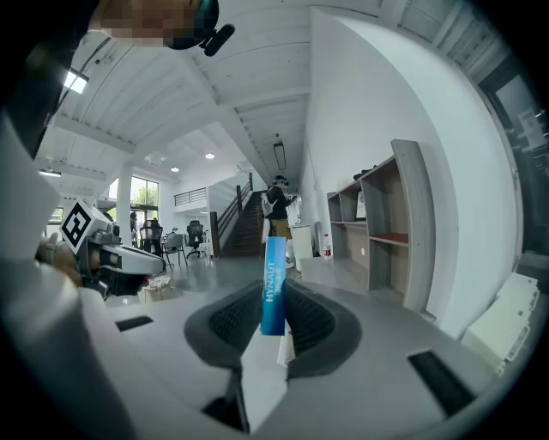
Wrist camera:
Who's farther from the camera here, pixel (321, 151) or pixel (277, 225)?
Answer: pixel (277, 225)
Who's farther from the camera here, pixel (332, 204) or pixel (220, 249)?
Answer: pixel (220, 249)
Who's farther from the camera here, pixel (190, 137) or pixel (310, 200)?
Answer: pixel (190, 137)
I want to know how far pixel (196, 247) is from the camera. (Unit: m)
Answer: about 3.54 metres
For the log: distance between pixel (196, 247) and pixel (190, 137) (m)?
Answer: about 4.03 metres
